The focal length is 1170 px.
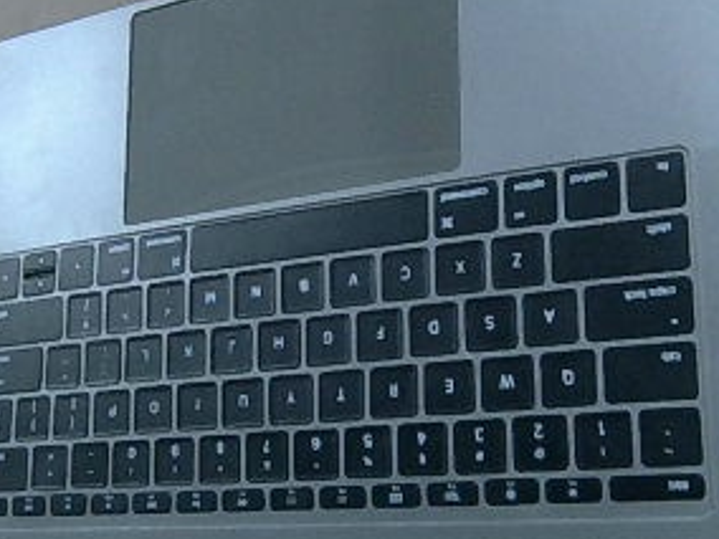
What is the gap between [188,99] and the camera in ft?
1.423

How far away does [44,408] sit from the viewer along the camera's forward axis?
1.427 feet

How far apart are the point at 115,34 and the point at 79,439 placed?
15.8cm

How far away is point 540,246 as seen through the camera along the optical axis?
0.354 meters

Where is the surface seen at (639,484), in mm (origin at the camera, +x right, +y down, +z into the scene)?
(78, 60, 326)

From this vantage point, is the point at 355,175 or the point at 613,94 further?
the point at 355,175

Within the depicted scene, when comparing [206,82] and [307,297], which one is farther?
[206,82]

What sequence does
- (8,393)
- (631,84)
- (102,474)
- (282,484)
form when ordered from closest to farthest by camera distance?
1. (631,84)
2. (282,484)
3. (102,474)
4. (8,393)

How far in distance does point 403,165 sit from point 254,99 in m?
0.068

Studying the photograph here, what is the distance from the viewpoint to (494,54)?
14.83 inches

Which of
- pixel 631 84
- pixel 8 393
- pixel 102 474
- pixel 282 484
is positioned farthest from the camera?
pixel 8 393

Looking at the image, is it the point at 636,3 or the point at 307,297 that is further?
the point at 307,297

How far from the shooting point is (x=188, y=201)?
423 millimetres

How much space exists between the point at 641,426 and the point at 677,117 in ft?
0.298

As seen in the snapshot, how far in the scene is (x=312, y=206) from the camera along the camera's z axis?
39.7cm

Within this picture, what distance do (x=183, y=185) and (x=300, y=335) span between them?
7.7 cm

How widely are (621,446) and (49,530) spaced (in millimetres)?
215

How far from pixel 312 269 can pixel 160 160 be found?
0.082 m

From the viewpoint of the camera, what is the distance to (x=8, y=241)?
464 mm

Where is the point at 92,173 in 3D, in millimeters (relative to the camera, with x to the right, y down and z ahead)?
(-102, -37, 449)

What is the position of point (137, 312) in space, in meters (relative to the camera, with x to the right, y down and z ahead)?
(-0.080, 0.016, 0.423)

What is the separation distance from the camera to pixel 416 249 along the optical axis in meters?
0.374

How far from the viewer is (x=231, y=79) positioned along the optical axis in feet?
1.398
